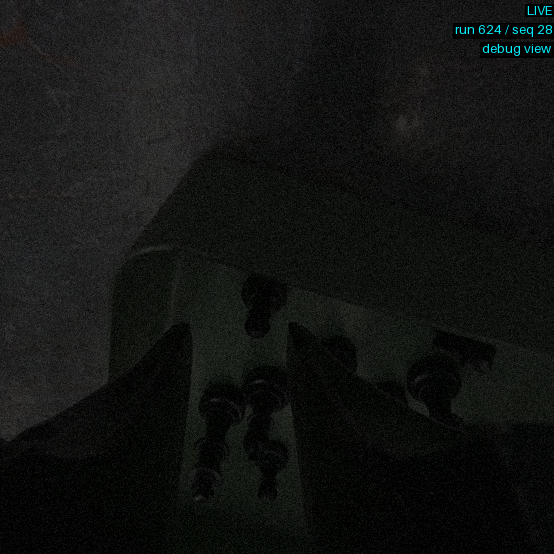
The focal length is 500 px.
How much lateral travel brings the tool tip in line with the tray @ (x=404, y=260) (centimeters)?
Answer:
4.0 cm right
